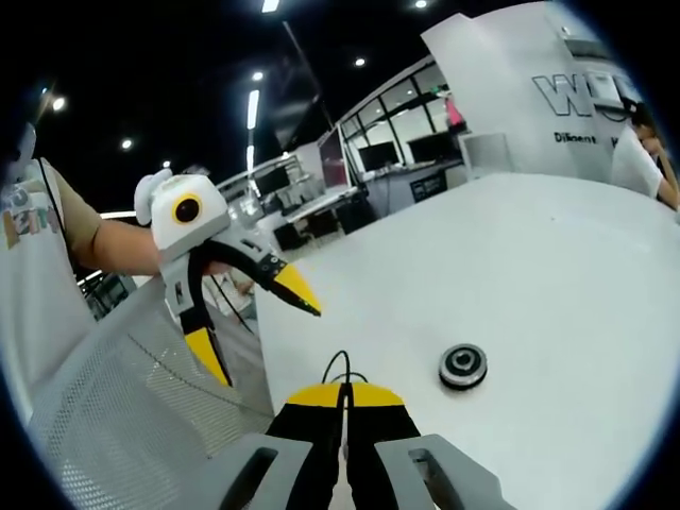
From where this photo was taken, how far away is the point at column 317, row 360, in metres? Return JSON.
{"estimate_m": 0.24}
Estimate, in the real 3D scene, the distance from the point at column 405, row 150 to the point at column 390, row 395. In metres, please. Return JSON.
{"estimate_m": 4.13}
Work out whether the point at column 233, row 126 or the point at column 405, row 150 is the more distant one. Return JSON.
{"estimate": "point at column 405, row 150"}
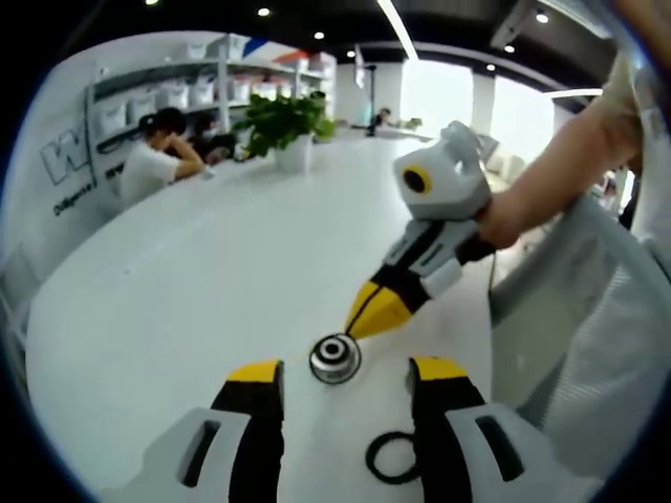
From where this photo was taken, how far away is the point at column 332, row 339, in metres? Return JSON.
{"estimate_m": 0.19}
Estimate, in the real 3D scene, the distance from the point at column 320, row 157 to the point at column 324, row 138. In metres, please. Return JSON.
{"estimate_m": 0.18}
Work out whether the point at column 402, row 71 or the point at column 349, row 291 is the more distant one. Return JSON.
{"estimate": "point at column 402, row 71"}
